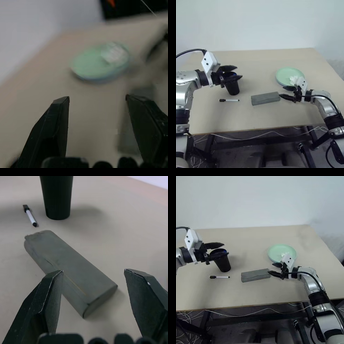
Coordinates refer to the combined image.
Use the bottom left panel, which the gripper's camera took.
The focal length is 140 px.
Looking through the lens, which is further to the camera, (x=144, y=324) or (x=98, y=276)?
(x=98, y=276)

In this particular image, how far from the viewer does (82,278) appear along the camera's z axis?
0.527 ft

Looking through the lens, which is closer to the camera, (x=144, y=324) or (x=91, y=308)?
(x=144, y=324)

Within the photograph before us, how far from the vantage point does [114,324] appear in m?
0.156

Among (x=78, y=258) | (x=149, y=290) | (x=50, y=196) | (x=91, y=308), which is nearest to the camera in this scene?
(x=149, y=290)

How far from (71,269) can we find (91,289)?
37 millimetres

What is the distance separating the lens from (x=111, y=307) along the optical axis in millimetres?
170

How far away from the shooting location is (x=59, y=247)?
200 mm

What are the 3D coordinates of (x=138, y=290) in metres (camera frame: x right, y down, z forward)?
(0.032, 0.018, 0.084)

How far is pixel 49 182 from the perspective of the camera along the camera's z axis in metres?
0.249

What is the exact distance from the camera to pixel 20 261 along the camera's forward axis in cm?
21.5

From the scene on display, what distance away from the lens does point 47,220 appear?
0.994 feet

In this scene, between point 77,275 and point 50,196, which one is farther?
point 50,196

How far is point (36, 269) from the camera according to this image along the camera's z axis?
0.686 feet

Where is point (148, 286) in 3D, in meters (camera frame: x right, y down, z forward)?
(0.034, 0.014, 0.074)

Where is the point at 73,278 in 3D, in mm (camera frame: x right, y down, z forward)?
(-12, 22, 160)

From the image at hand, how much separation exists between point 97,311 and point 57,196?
223mm

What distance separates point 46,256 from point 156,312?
14.6 cm

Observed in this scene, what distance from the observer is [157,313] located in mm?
66

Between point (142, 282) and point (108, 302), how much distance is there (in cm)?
10.3

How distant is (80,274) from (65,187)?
186mm

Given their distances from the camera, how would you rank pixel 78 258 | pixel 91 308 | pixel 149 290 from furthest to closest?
pixel 78 258
pixel 91 308
pixel 149 290

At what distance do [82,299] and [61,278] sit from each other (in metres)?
0.051
